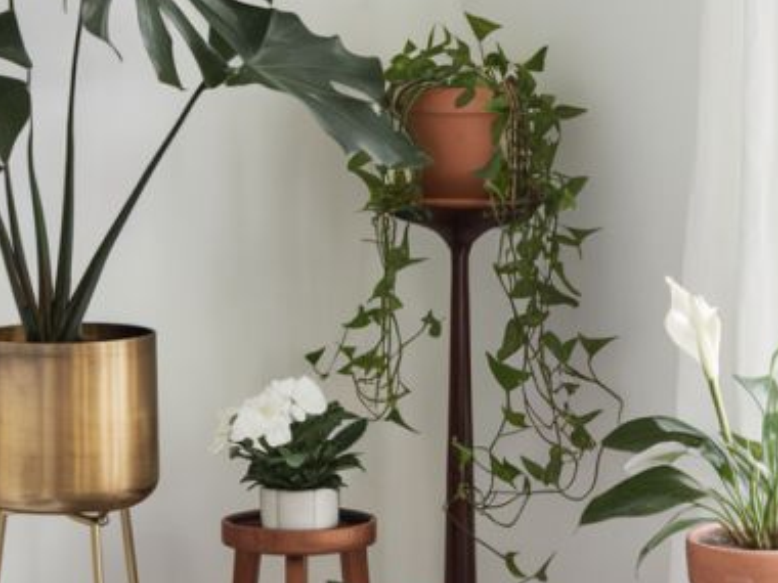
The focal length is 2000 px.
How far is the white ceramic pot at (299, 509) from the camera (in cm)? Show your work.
Edge pixels: (258, 508), (340, 508)
Physical span ≈ 12.1 cm
Span in pixels = 340 - 258 = 82 px
Depth = focal length * physical span / span in pixels = 2000 * 12.1 / 82 = 295.1 cm
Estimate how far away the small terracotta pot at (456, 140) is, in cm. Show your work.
Edge pixels: (451, 87), (451, 207)
Physical span ≈ 17.9 cm
Span in pixels = 207 - 87 = 120 px
Depth = focal length * physical span / span in pixels = 2000 * 17.9 / 120 = 298.3 cm
